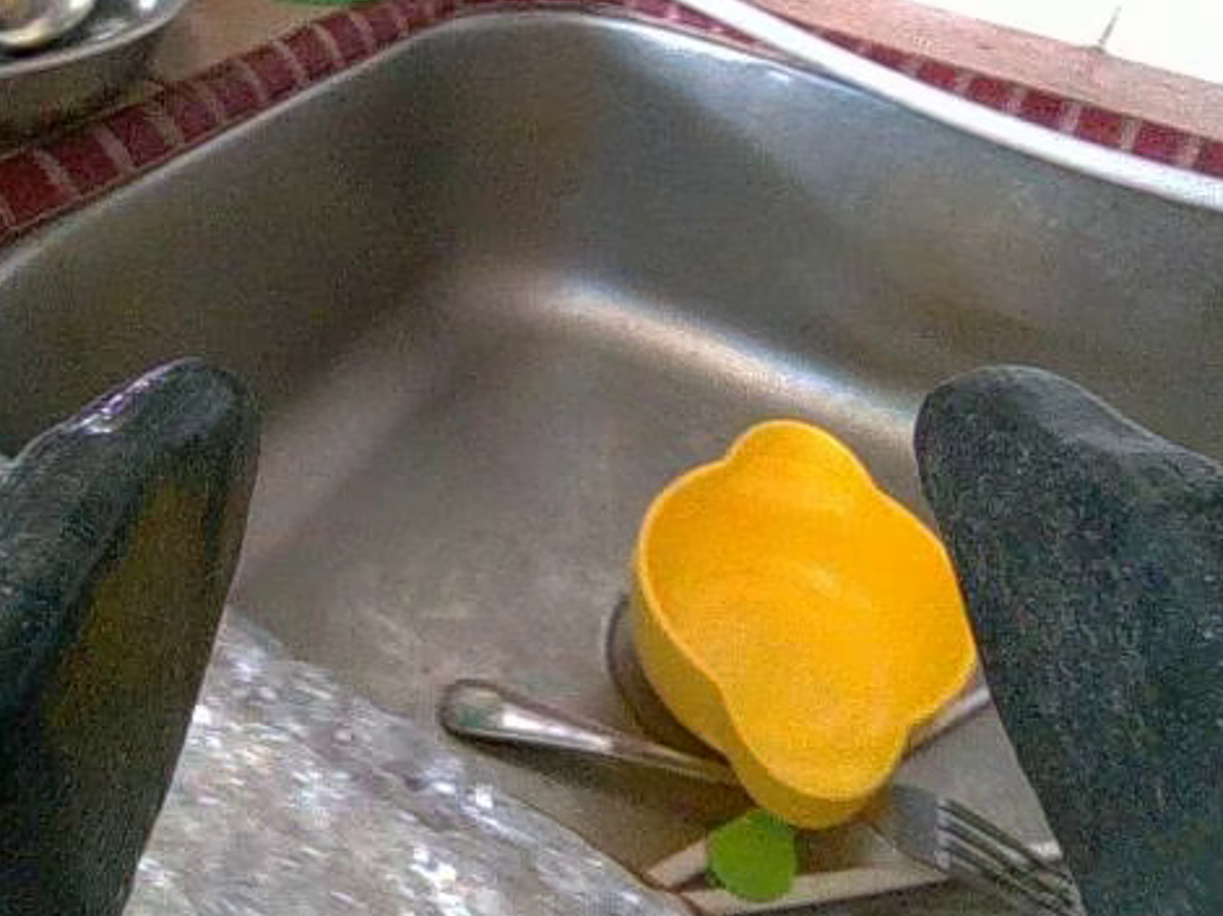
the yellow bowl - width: 103mm
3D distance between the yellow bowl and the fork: 75mm
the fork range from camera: 305mm
